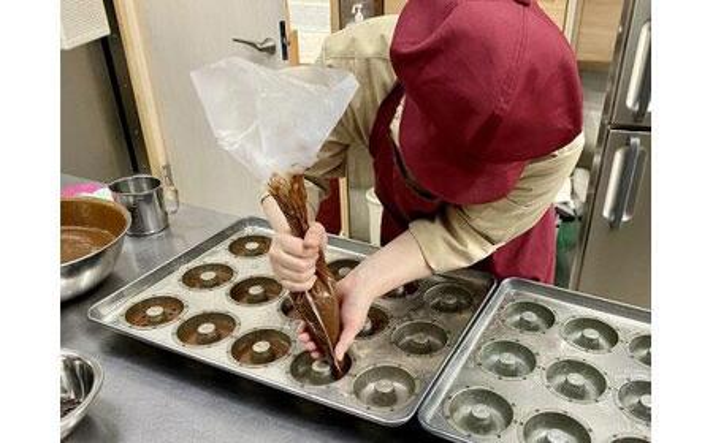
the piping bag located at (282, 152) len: 0.45 metres
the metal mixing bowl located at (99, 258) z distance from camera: 1.56 metres
